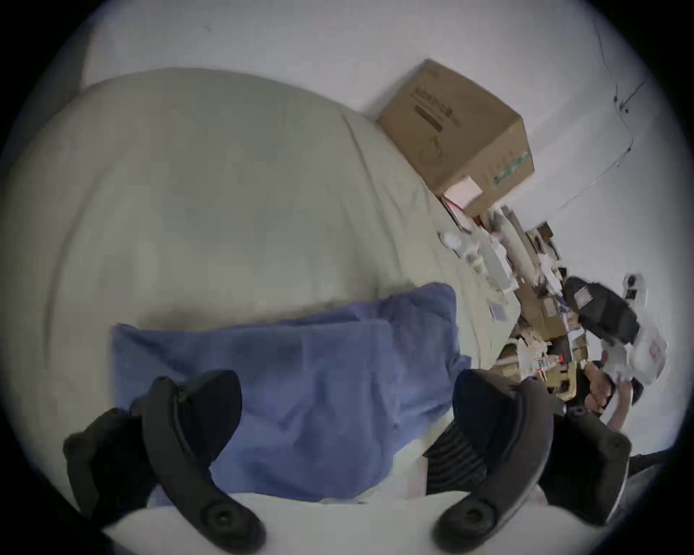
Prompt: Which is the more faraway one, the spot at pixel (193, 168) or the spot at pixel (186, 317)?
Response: The spot at pixel (193, 168).

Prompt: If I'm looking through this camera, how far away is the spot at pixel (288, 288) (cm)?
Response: 21.5 centimeters.

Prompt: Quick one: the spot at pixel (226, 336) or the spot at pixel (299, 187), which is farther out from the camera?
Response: The spot at pixel (299, 187).

